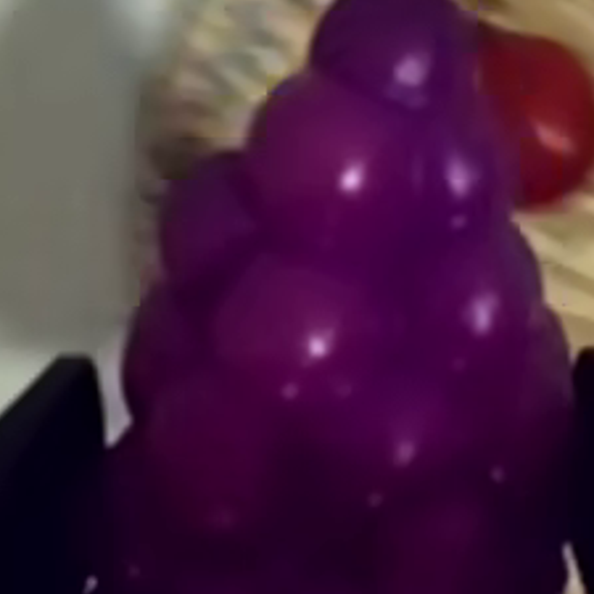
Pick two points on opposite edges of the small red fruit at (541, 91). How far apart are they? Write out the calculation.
True size ≈ 4.5 cm
Edges: (525, 36), (571, 193)
Size in pixels = sqrt((571 - 525)^2 + (193 - 36)^2) = 164 px
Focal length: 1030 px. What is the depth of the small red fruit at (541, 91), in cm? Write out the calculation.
Depth = focal length * true size / size in pixels = 1030 * 4.5 / 164 = 28.3 cm
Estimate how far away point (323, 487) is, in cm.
10.9
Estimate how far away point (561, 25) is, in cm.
31.7
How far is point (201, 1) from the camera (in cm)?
29.6
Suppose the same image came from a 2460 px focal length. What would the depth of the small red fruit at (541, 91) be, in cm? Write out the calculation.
Depth = focal length * true size / size in pixels = 2460 * 4.5 / 164 = 67.5 cm
